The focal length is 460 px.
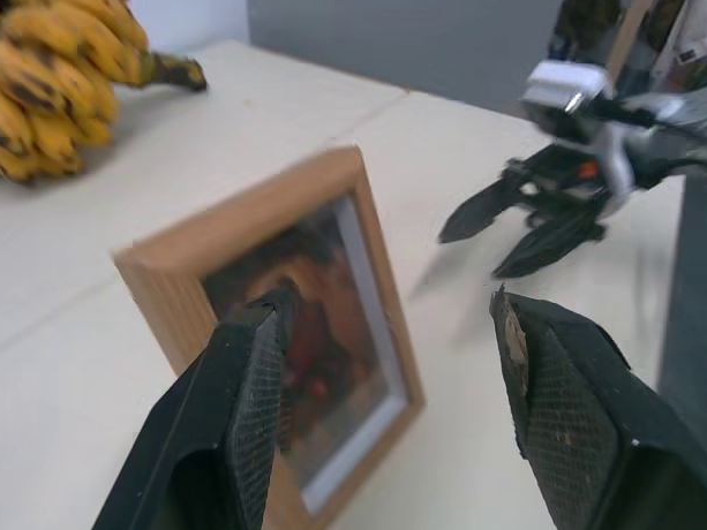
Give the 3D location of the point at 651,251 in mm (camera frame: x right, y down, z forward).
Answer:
(278, -12, 415)

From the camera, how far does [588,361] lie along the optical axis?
0.223 feet

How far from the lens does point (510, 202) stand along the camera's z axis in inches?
13.26

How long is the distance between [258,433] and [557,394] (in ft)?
0.159

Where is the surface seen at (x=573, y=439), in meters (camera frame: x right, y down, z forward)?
(0.033, 0.027, 0.067)

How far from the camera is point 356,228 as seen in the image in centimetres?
21.7

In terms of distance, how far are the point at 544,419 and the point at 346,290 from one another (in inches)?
5.92

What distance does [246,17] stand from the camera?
3.034 feet

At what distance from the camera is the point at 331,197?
0.658 feet

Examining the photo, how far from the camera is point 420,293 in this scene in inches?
13.98

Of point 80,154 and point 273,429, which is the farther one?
point 80,154

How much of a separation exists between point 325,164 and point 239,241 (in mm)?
60

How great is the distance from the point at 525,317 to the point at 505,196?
27.1cm

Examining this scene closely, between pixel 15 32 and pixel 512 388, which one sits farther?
pixel 15 32

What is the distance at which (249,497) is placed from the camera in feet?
0.221

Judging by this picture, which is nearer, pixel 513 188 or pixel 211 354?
pixel 211 354

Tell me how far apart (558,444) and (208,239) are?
0.424 ft

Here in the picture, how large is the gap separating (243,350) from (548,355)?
5.1cm

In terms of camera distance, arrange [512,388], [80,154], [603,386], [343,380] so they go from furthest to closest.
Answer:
1. [80,154]
2. [343,380]
3. [512,388]
4. [603,386]

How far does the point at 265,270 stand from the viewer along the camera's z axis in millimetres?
182

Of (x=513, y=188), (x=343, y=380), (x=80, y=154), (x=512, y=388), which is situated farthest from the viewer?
(x=80, y=154)

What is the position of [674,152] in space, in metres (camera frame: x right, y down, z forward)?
(0.222, -0.078, 0.307)

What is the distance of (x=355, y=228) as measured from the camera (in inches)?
8.52
